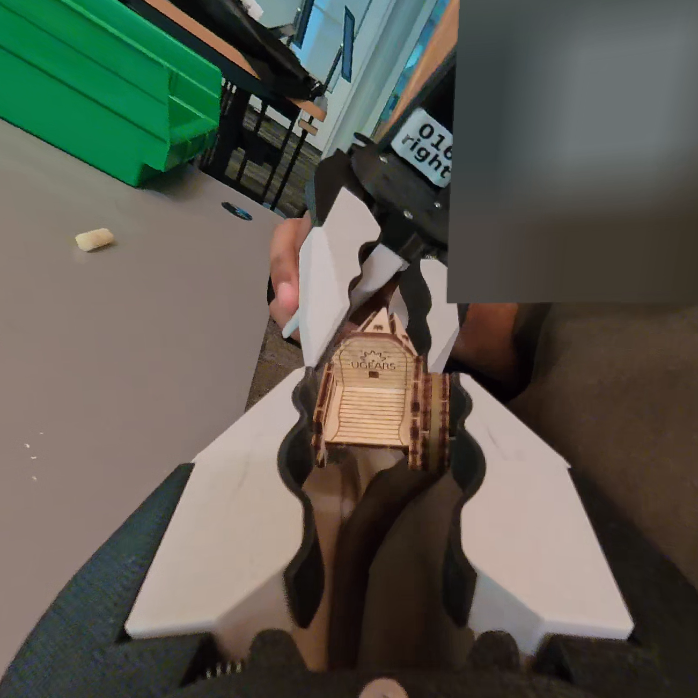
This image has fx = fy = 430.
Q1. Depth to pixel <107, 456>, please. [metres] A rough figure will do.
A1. 0.19 metres

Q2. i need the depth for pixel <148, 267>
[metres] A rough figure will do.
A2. 0.33 metres

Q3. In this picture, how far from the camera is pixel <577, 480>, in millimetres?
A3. 81 millimetres

